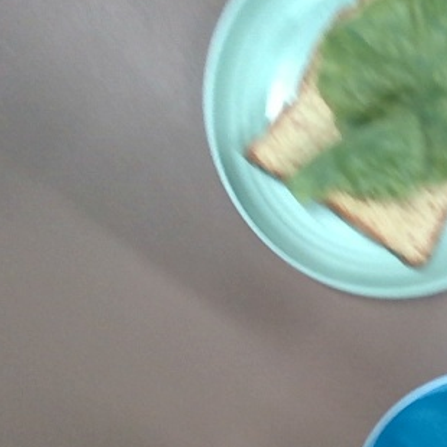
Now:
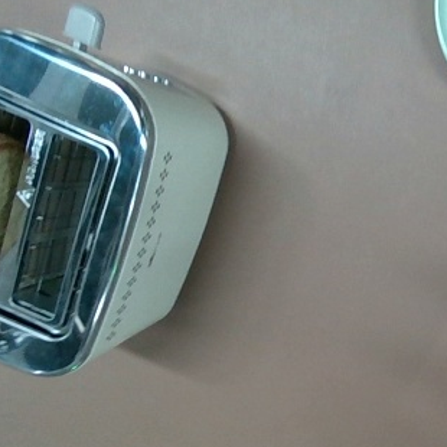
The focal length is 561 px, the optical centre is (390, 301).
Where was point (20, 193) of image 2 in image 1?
out of view
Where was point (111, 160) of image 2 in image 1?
out of view
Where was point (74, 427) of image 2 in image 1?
out of view
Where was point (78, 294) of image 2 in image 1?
out of view
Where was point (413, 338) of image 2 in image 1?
out of view
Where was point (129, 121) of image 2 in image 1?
out of view
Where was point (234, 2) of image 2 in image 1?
out of view
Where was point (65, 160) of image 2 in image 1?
out of view
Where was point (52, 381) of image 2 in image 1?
out of view
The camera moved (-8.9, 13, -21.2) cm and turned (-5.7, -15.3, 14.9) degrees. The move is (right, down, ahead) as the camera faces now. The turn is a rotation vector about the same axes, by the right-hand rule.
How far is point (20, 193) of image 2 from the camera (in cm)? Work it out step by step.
Same point in image 1: out of view, so can't triangulate
Depth ≈ 41.2 cm
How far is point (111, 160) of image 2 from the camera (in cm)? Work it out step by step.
Same point in image 1: out of view, so can't triangulate
Depth ≈ 39.9 cm
